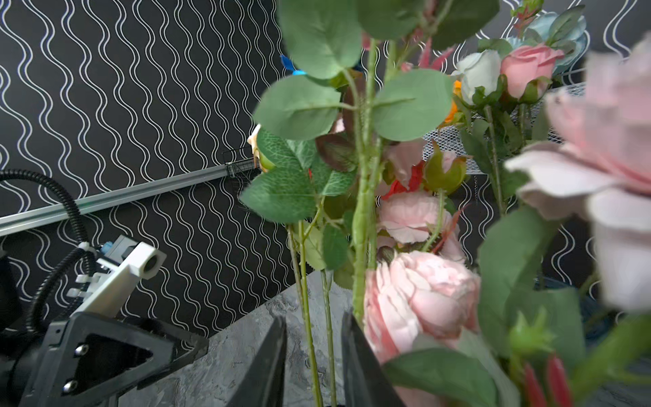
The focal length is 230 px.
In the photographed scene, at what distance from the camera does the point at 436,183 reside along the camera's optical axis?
16.6 cm

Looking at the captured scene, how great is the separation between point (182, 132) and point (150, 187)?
0.492 feet

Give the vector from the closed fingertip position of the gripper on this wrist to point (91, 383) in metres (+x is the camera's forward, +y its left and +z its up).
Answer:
(0.080, 0.175, -0.082)

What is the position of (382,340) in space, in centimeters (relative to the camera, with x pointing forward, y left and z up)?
(10.1, -3.0, -5.9)

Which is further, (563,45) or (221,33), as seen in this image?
(221,33)

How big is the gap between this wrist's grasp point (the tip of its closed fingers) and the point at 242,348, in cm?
56.5

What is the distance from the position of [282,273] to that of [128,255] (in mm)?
599

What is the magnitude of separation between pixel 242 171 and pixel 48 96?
1.309 ft

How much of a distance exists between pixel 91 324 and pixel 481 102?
1.396ft

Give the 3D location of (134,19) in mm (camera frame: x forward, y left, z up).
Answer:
(507, 406, 375)

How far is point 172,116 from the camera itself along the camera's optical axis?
0.568 m

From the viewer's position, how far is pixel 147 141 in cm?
54.2

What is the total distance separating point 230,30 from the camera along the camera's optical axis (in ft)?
2.096

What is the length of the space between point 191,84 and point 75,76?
212 mm

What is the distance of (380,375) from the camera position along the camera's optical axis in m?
0.063

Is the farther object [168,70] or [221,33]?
[221,33]

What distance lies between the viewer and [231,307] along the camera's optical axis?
700mm

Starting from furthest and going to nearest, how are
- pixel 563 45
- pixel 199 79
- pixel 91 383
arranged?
pixel 199 79, pixel 563 45, pixel 91 383

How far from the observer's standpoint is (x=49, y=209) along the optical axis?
436 mm

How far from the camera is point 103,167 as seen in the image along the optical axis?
0.498m

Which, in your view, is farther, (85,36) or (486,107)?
(85,36)

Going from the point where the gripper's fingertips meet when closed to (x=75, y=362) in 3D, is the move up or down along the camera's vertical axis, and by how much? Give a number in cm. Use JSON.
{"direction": "down", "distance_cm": 6.2}

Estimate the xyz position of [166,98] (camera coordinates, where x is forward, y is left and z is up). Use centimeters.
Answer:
(55.7, 36.7, 23.2)

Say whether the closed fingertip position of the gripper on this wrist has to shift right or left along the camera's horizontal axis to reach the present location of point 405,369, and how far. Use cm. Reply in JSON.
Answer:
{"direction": "right", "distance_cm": 3.3}

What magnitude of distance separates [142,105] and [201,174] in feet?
0.621

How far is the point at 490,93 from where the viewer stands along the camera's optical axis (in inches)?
10.06

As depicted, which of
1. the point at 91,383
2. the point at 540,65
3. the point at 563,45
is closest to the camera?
the point at 91,383
